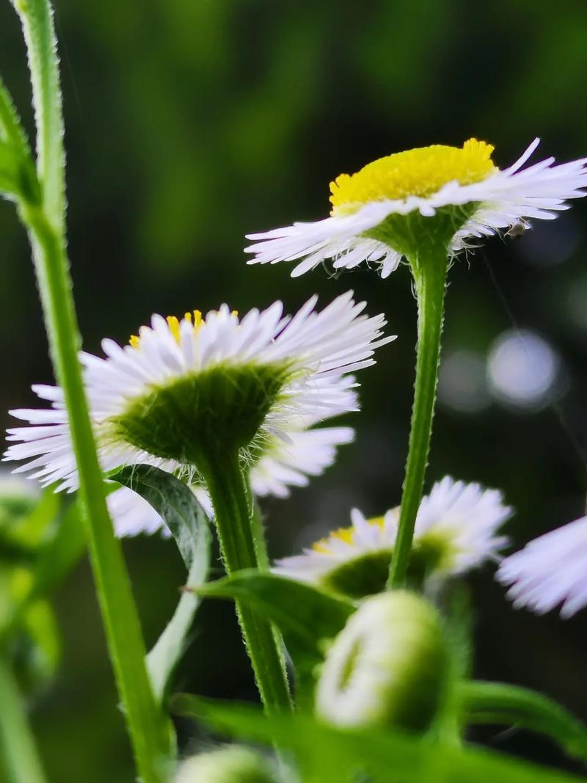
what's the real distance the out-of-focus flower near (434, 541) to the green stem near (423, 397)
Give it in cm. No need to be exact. 2 cm
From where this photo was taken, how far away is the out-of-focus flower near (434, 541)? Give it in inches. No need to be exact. Roughly 3 in.
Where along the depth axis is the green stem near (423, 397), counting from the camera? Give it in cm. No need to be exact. About 7 cm from the camera.
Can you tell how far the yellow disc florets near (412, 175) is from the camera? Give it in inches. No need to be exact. Estimated at 3 in.
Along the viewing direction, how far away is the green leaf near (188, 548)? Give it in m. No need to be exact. That's 0.06 m.
